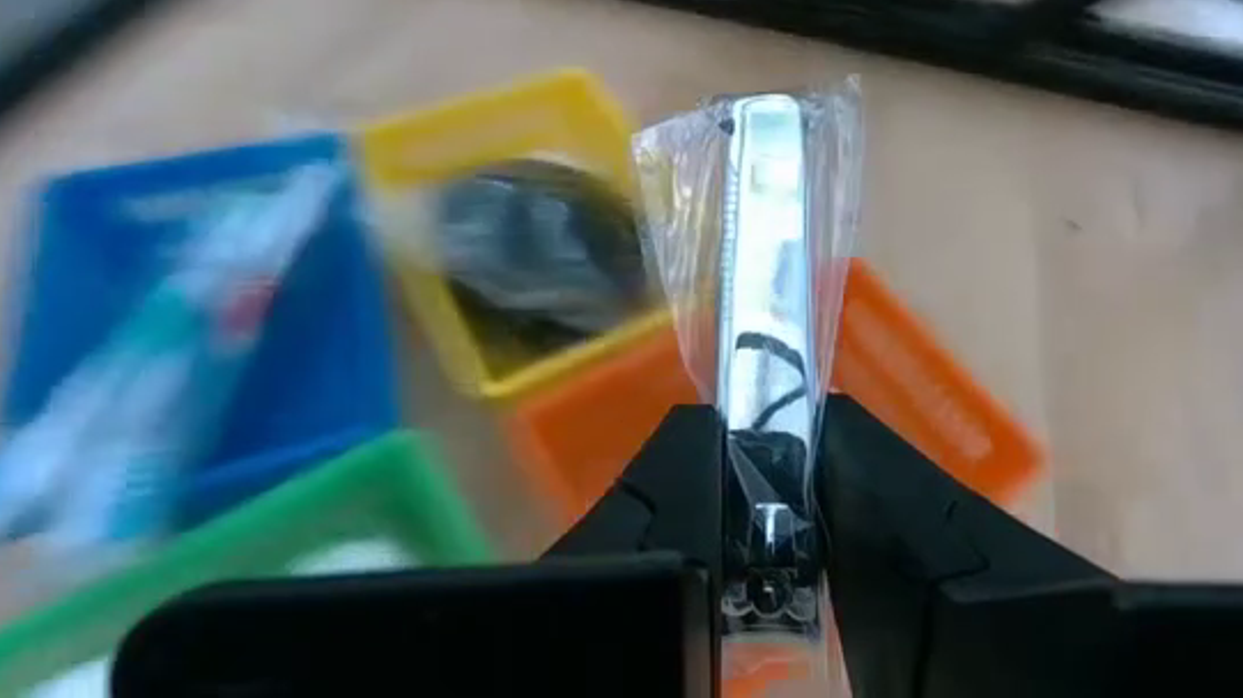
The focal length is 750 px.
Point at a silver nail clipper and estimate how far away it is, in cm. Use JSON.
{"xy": [766, 285], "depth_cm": 10.1}
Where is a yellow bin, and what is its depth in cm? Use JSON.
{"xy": [550, 120], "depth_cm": 37.0}
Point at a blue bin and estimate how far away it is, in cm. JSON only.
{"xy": [311, 407], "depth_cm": 29.5}
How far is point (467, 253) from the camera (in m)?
0.28
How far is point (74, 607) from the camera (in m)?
0.20
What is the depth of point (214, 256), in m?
0.29
